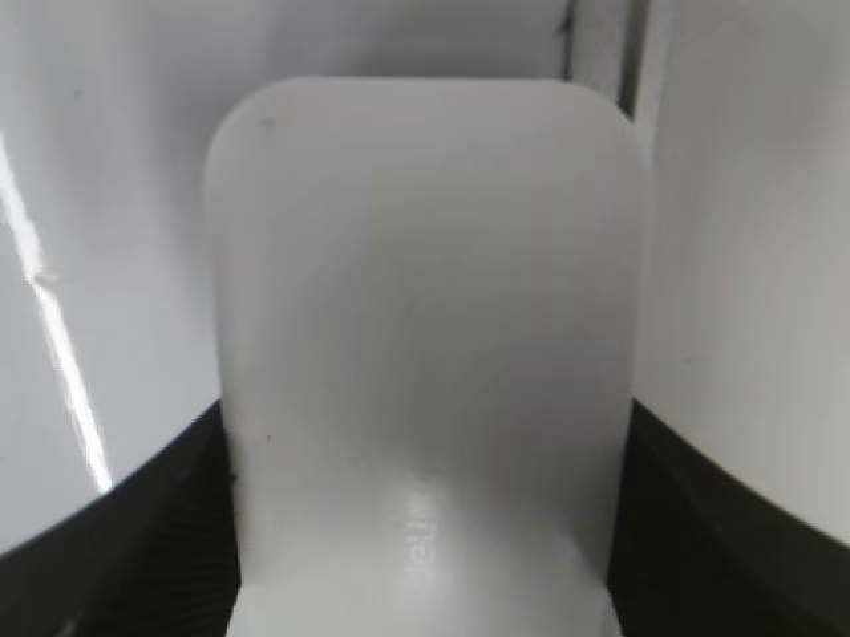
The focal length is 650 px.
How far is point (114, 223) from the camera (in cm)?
14.6
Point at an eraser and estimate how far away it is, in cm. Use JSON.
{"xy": [425, 291], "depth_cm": 9.0}
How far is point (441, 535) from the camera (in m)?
0.100
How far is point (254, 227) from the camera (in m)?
0.087
